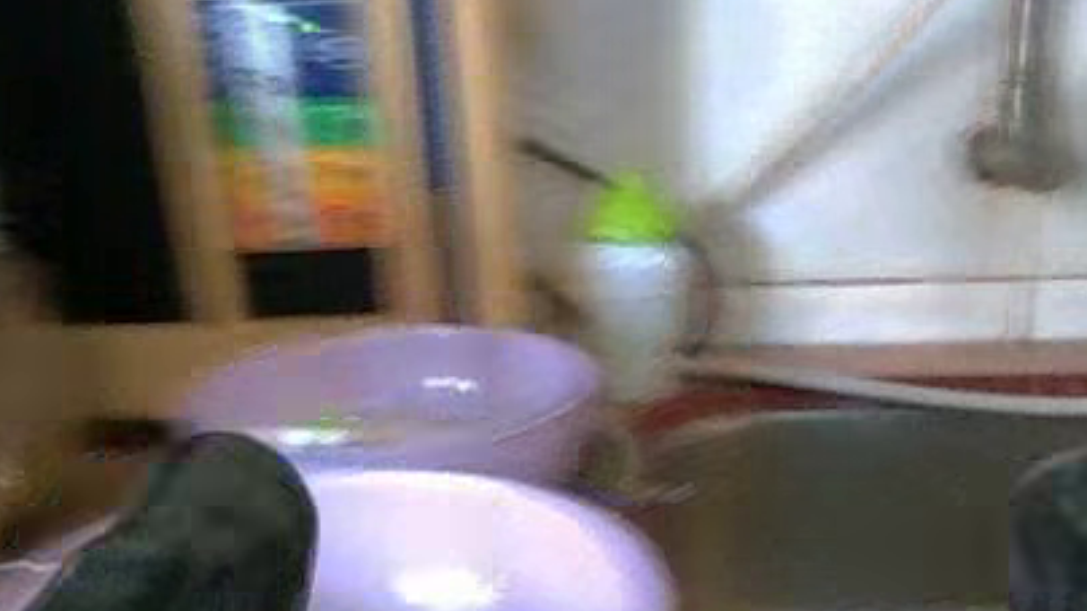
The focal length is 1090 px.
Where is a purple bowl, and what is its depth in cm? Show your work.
Location: (499, 402)
Edges: (196, 387), (599, 411)
Size in the image = √((599 − 196)² + (411 − 387)²) = 404 px
Real size ≈ 14.6 cm
Distance from the camera = focal length × real size ÷ size in the image = 1090 × 14.6 ÷ 404 = 39.4 cm
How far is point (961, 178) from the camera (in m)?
0.61
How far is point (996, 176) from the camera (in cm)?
58.8
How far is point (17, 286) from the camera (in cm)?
40.5
